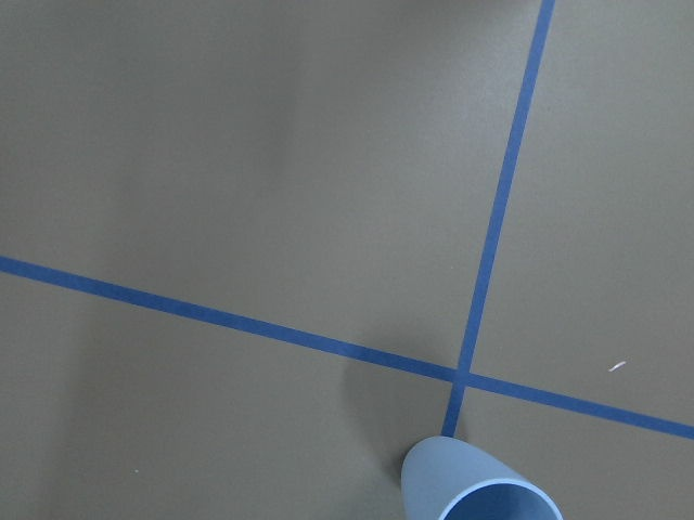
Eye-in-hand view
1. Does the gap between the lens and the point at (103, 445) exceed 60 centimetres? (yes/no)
no
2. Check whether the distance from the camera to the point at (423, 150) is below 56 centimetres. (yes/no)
yes
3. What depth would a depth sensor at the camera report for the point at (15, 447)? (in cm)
It's roughly 33.3 centimetres from the lens.
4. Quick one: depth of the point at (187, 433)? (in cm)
Around 34.7 centimetres.
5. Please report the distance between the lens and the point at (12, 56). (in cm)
Looks like 33.2 centimetres.
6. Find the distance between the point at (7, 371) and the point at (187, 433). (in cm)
Best guess: 12.5 centimetres.
